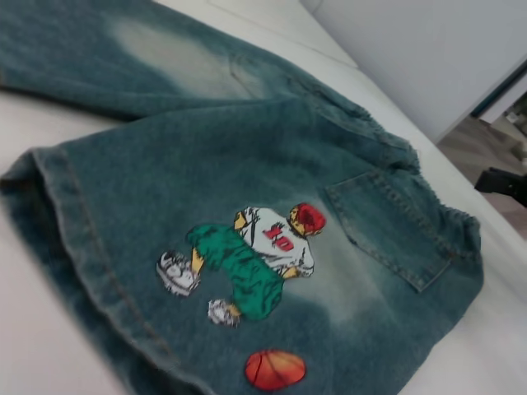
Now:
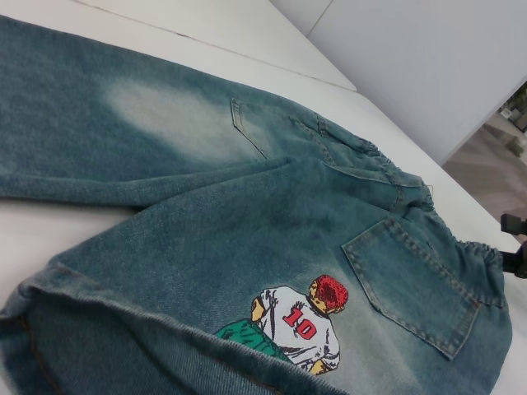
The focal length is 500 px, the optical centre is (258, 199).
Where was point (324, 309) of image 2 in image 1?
[302, 231]
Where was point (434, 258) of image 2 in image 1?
[414, 211]
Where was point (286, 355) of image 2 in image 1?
[263, 259]
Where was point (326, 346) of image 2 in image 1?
[301, 259]
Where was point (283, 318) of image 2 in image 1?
[263, 231]
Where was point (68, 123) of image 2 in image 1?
[76, 45]
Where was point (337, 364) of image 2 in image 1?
[310, 274]
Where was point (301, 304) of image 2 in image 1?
[282, 225]
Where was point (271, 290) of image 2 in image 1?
[254, 208]
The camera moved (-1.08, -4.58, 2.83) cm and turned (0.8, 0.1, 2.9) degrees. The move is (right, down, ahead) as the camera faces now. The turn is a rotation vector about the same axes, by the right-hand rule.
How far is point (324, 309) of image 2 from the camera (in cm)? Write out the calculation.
Same point in image 1: (302, 231)
Lens distortion: small
With the camera's turn undone = (302, 231) rotated by (-0.8, -0.1, -2.9) degrees = (303, 236)
Disparity in y = 236 - 309 = -73 px
Pixels from centre = 236 - 199 = 37 px
Depth = (focal length · move down - pixels from centre · move ahead) / disparity = (500 · (-4.58) - 37 · 2.83) / (-73) = (-2290 - 104.71) / (-73) = -2394.71 / (-73) = 32.8 cm
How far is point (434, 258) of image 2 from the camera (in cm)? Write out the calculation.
Same point in image 1: (414, 211)
Lens distortion: small
With the camera's turn undone = (414, 211) rotated by (-0.8, -0.1, -2.9) degrees = (414, 210)
Disparity in y = 210 - 258 = -48 px
Pixels from centre = 210 - 199 = 11 px
Depth = (focal length · move down - pixels from centre · move ahead) / disparity = (500 · (-4.58) - 11 · 2.83) / (-48) = (-2290 - 31.13) / (-48) = -2321.13 / (-48) = 48.4 cm
